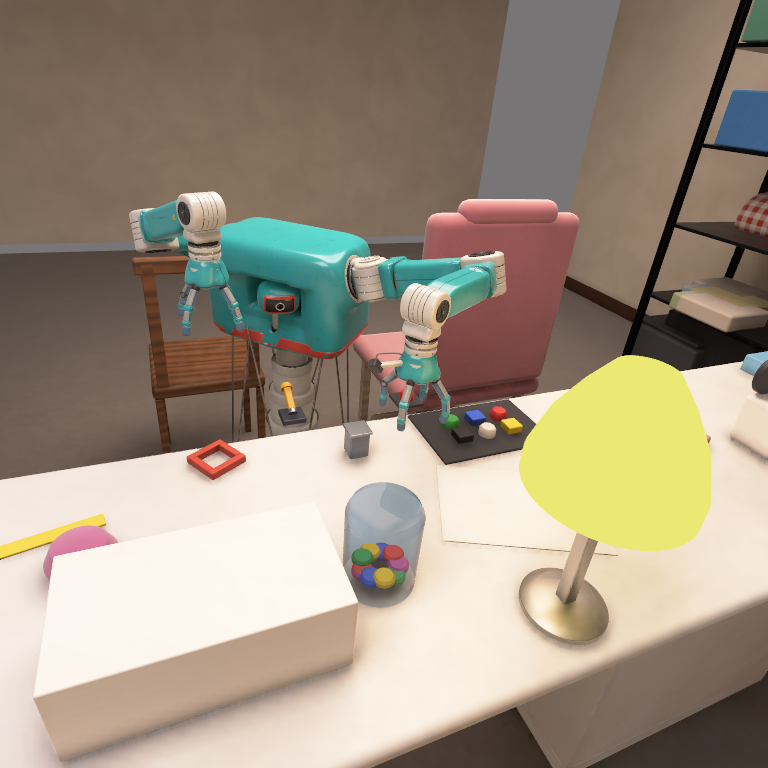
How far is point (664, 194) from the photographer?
3899 millimetres

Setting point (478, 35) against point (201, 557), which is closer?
point (201, 557)

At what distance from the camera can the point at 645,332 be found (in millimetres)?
3327

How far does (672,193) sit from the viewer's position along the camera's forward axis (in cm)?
383.9

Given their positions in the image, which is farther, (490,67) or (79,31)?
(490,67)

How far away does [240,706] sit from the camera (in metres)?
0.68

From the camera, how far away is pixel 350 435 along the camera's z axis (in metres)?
1.11

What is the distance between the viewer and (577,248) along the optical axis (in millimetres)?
4760

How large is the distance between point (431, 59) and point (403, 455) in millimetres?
5380

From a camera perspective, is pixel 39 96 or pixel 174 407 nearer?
pixel 174 407

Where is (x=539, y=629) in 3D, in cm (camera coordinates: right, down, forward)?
(23.8, 37.5, 81.3)

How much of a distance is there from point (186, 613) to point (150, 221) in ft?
2.57

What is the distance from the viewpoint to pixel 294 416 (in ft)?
4.11

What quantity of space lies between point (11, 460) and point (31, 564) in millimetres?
1707

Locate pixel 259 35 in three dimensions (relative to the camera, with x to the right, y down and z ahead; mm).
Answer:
(-1094, -3061, 4673)

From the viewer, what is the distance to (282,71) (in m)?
4.87

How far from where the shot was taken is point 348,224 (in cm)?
581.4

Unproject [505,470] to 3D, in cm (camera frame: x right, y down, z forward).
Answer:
(26.5, 18.9, 116.0)

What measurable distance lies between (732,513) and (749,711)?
0.89 metres

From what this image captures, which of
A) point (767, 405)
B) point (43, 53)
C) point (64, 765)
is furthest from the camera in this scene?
point (43, 53)

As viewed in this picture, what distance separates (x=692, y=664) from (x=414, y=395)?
3.009 feet

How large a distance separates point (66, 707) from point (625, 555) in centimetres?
87.7

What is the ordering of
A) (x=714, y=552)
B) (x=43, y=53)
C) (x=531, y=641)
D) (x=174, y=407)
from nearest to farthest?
1. (x=531, y=641)
2. (x=714, y=552)
3. (x=174, y=407)
4. (x=43, y=53)
